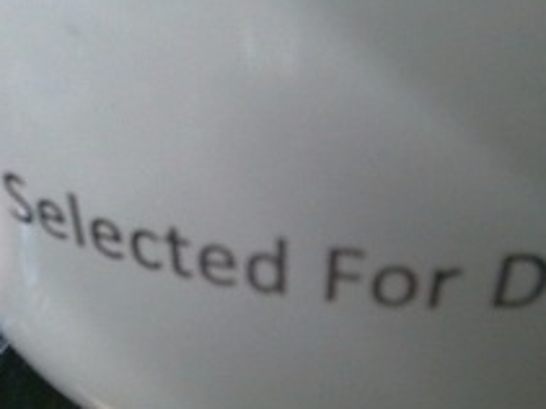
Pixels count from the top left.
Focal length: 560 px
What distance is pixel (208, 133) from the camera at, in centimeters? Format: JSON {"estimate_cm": 3.9}
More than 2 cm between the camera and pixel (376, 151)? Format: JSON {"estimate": true}
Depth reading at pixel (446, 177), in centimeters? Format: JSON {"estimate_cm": 3.8}
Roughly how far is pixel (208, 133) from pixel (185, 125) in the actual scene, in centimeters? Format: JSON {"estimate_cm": 0.2}
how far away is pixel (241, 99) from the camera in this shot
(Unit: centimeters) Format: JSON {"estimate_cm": 3.8}
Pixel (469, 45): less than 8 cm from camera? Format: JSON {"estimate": true}
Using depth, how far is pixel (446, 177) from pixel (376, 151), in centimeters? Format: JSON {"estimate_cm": 0.5}
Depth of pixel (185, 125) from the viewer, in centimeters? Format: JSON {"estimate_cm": 4.0}
